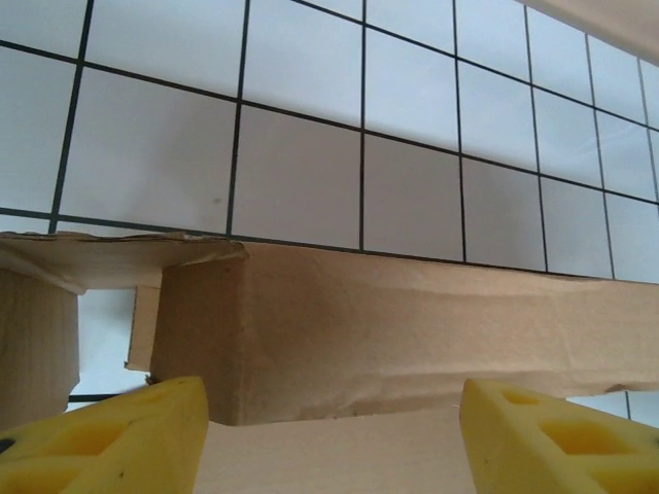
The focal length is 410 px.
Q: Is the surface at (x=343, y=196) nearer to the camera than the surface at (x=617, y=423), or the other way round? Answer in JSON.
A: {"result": "surface at (x=617, y=423)"}
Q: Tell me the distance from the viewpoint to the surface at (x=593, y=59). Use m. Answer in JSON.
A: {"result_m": 0.479}
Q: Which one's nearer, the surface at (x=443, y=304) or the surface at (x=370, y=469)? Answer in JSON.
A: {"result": "surface at (x=443, y=304)"}
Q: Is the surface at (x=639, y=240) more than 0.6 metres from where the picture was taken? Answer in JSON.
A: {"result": false}
